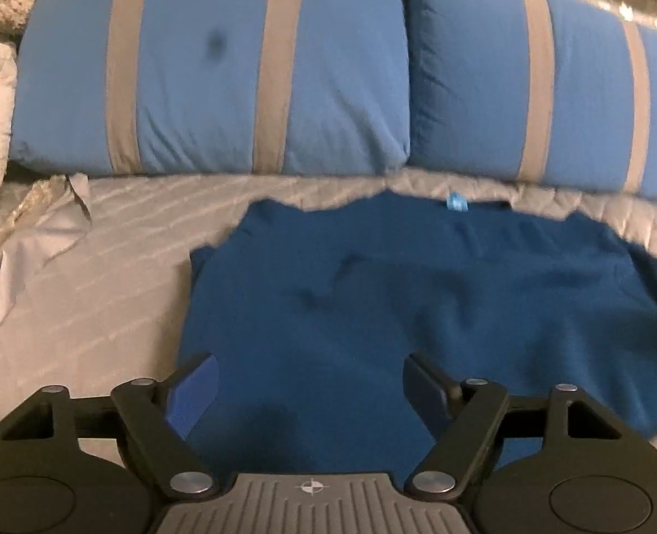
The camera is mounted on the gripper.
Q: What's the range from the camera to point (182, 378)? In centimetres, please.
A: Estimated at 11.0 centimetres.
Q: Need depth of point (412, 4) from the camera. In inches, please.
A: Looks like 19.6 inches.
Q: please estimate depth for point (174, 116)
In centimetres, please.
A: 47.6 centimetres or so.
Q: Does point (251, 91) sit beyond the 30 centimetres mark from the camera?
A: Yes
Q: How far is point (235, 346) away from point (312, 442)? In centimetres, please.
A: It comes to 8.5 centimetres.
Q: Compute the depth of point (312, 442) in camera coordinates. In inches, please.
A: The depth is 8.5 inches.
